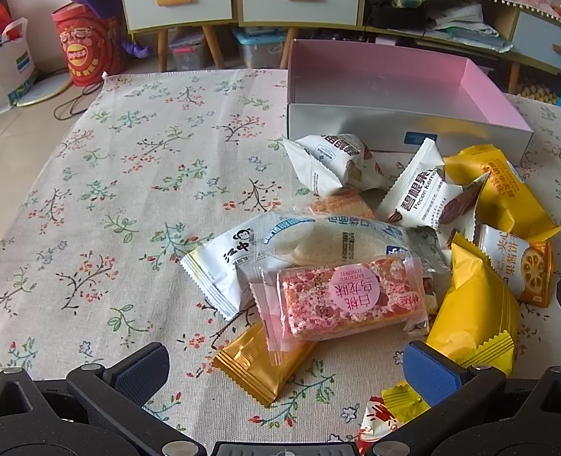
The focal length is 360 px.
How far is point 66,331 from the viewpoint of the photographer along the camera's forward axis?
21.1 cm

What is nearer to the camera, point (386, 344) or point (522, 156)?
point (386, 344)

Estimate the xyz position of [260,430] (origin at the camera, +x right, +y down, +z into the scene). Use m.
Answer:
(-0.012, 0.108, 0.172)

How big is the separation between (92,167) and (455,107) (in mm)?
430

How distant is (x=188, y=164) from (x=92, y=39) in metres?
1.19

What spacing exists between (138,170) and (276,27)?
39.95 inches

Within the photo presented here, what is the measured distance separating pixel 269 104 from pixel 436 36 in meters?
0.92

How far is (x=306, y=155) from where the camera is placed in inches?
10.60

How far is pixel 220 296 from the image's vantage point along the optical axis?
22.1cm

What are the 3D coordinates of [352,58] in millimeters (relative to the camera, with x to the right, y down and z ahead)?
(96, -232, 443)

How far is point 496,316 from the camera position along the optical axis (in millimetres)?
162

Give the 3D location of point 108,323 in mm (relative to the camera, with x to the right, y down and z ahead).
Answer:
(-116, 62, 217)

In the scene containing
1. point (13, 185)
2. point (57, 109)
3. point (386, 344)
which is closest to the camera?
point (386, 344)

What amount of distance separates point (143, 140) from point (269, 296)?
10.09 inches

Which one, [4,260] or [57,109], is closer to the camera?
[4,260]

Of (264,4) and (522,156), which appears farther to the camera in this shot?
(264,4)

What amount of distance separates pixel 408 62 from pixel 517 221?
0.31 meters

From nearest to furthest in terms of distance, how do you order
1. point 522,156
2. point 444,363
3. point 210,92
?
point 444,363 < point 522,156 < point 210,92

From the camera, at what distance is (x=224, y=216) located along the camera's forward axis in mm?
280

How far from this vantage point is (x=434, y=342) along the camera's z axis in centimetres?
16.8

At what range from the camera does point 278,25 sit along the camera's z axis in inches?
40.86

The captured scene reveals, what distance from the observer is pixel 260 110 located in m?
0.39

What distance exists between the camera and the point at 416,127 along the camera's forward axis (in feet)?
1.00
